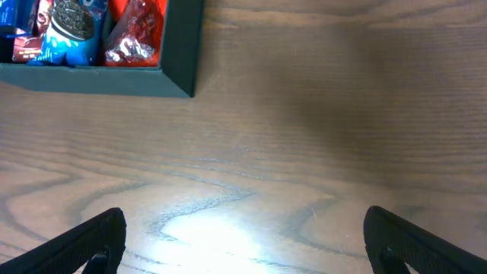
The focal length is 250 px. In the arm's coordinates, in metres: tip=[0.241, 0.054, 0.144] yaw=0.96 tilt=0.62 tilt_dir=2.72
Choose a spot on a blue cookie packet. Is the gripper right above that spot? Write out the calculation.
Blue cookie packet: at (19, 18)
Where the gripper would land: (261, 198)
Gap right in the image ≈ -0.224 m
Gap up in the image ≈ 0.165 m
Image right, in the arm's axes = (cos(yaw), sin(yaw)) = (cos(0.96), sin(0.96)) = (0.574, 0.819)
Image up, in the arm's axes = (-sin(yaw), cos(yaw)) = (-0.819, 0.574)
Move = gap right * image right + gap up * image up = -0.224 * (0.574, 0.819) + 0.165 * (-0.819, 0.574) = (-0.264, -0.089) m
New position = tip + move = (0.241, 0.054) + (-0.264, -0.089) = (-0.023, -0.035) m
Distance to move = sqrt((-0.264)^2 + (-0.089)^2) = 0.279 m
Lined up (within 0.02 m)? 0.279 >= 0.02, so no
